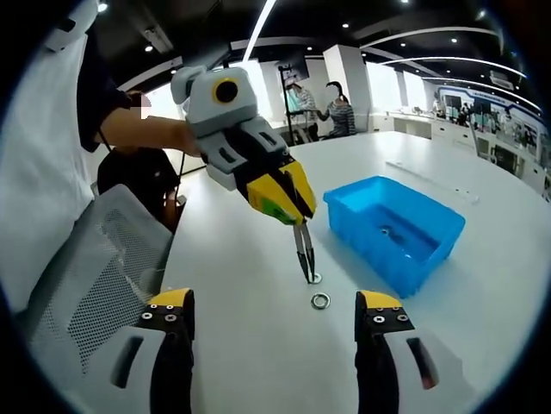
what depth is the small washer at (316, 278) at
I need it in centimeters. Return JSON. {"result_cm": 18.7}
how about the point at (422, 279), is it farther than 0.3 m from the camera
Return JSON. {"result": false}
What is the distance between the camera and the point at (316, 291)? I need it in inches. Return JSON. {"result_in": 6.8}
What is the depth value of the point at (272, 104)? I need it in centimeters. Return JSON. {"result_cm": 365.8}
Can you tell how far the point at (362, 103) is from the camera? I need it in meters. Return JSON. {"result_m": 3.374}
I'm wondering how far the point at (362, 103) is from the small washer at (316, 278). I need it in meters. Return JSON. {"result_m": 4.564}
